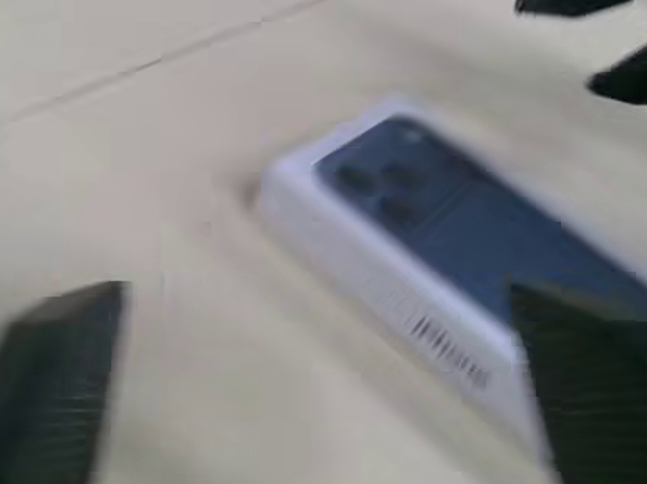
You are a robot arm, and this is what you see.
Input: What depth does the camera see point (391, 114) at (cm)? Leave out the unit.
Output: 26.1
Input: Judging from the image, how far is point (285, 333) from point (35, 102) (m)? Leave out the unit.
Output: 0.135
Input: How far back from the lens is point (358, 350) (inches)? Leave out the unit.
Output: 8.0
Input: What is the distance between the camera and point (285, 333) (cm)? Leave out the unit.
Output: 19.8
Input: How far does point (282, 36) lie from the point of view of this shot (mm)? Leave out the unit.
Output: 322
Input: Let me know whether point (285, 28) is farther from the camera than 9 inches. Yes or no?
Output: Yes.
